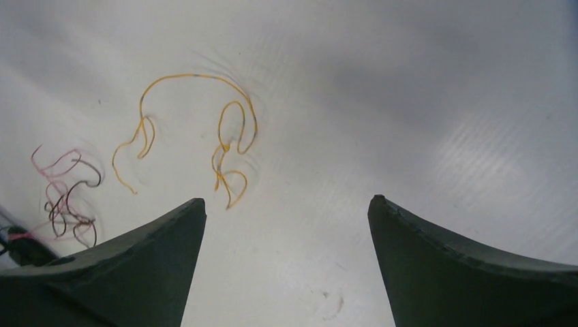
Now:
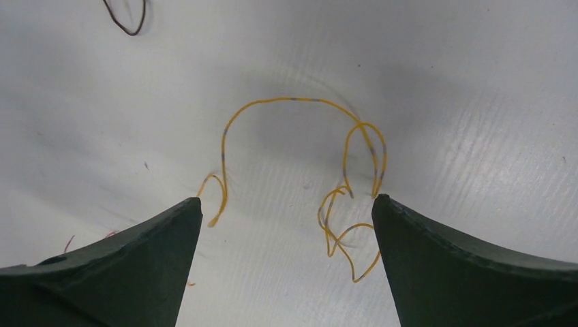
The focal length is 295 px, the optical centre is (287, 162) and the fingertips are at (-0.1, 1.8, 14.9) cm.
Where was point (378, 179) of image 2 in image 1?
[251, 141]
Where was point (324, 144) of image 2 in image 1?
[217, 107]
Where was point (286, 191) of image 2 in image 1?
[191, 138]
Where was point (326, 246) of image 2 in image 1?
[215, 183]
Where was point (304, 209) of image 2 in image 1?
[202, 153]
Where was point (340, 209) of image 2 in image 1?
[226, 159]
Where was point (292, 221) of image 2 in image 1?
[194, 160]
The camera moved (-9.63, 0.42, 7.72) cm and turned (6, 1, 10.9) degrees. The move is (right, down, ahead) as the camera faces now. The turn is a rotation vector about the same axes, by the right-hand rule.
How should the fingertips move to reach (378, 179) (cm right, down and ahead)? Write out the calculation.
In image 1: (251, 141)
Lens distortion: small
Corrected for the turn = (251, 141) rotated by (-6, -1, -10.9) degrees = (245, 179)
Parallax in x = 245 − 378 = -133 px
Pixels from centre = 245 − 287 = -42 px
Depth = (focal length × move right − pixels from centre × move ahead) / parallax = (295 × (-9.63) − (-42) × 7.72) / (-133) = (-2840.85 − (-324.24)) / (-133) = -2516.61 / (-133) = 18.9 cm
Right of the camera = (x − centre x) × depth / focal length = (378 − 287) × 18.9 / 295 = 5.8 cm
Down from the camera = (y − centre y) × depth / focal length = (179 − 162) × 18.9 / 295 = 1.1 cm
From the fingertips = (right, down, depth) − fingertips = (5.8, 1.1, 18.9) − (-0.1, 1.8, 14.9) = (5.9, -0.7, 4.0) cm
If I closed now, would that point be between the fingertips? no
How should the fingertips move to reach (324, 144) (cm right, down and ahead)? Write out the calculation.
In image 1: (217, 107)
Lens distortion: small
Corrected for the turn = (217, 107) rotated by (-6, -1, -10.9) degrees = (206, 153)
Parallax in x = 206 − 324 = -118 px
Pixels from centre = 206 − 287 = -81 px
Depth = (focal length × move right − pixels from centre × move ahead) / parallax = (295 × (-9.63) − (-81) × 7.72) / (-118) = (-2840.85 − (-625.32)) / (-118) = -2215.53 / (-118) = 18.8 cm
Right of the camera = (x − centre x) × depth / focal length = (324 − 287) × 18.8 / 295 = 2.4 cm
Down from the camera = (y − centre y) × depth / focal length = (144 − 162) × 18.8 / 295 = -1.1 cm
From the fingertips = (right, down, depth) − fingertips = (2.4, -1.1, 18.8) − (-0.1, 1.8, 14.9) = (2.5, -2.9, 3.9) cm
If I closed now, would that point be between the fingertips? no
